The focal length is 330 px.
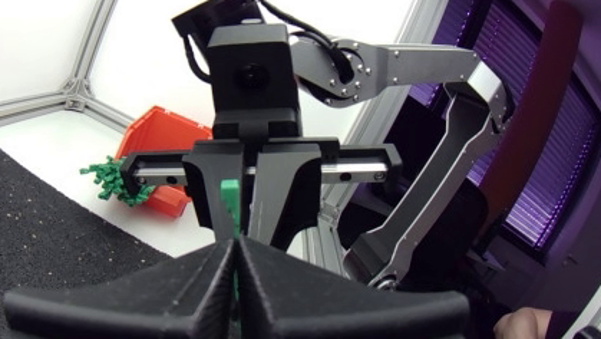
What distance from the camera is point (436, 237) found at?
1.33m

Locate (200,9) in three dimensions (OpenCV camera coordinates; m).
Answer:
(-0.063, -0.108, 0.191)

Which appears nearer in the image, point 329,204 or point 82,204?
point 82,204

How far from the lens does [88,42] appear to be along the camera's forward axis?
0.65 metres

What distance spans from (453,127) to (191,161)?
0.36 m

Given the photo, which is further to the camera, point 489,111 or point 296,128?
point 489,111

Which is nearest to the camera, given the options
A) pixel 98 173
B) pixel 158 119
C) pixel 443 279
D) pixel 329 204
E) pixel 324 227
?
pixel 98 173

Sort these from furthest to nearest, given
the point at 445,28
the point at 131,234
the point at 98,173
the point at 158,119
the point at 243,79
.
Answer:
the point at 445,28 > the point at 158,119 > the point at 131,234 > the point at 98,173 > the point at 243,79

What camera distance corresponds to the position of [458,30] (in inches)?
94.32

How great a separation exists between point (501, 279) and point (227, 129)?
6.925ft

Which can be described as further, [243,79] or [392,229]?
[392,229]

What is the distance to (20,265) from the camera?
24.9 centimetres

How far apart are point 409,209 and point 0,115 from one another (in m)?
0.74

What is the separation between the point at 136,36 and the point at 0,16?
0.37 metres

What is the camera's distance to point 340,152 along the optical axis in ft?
0.61

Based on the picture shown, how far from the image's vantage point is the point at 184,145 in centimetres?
66.2

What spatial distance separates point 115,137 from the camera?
0.69 m

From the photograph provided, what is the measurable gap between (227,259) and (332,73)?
0.798ft

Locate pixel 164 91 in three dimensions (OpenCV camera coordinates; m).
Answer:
(-0.332, -0.195, 0.737)

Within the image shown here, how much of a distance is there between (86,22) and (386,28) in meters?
0.75

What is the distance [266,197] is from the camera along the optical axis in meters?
0.14

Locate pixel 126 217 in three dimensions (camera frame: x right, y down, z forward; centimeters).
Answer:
(-27.5, 8.0, 46.4)

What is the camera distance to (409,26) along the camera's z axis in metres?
0.69
